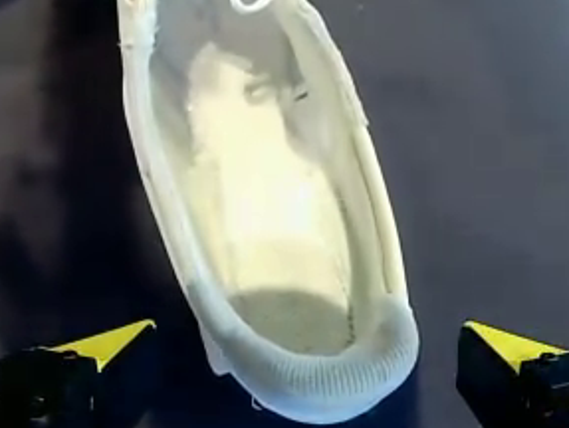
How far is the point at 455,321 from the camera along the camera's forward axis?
204 millimetres

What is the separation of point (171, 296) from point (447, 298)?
0.14 metres

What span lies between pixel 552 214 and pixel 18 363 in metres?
0.27

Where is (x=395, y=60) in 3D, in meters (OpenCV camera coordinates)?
(0.067, -0.093, 0.237)

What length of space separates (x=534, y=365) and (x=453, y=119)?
185 mm

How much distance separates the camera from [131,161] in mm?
220

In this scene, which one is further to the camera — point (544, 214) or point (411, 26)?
point (411, 26)

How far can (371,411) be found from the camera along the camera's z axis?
0.20m

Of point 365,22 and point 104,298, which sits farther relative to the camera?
point 365,22

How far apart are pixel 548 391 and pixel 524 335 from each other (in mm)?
166

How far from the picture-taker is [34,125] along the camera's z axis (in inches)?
8.81

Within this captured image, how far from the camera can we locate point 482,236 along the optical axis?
21.4 cm

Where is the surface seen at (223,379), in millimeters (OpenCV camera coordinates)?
(-31, 83, 197)

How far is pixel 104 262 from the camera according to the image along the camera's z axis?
0.684 ft

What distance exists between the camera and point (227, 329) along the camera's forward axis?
0.368 feet

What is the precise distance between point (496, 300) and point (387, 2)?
20.0cm

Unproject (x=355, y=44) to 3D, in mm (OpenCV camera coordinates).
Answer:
(43, -104, 238)

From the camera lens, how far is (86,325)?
0.20 metres

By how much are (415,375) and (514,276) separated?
0.08 metres

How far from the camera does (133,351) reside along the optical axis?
98 millimetres

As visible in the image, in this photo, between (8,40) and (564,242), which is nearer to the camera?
(564,242)
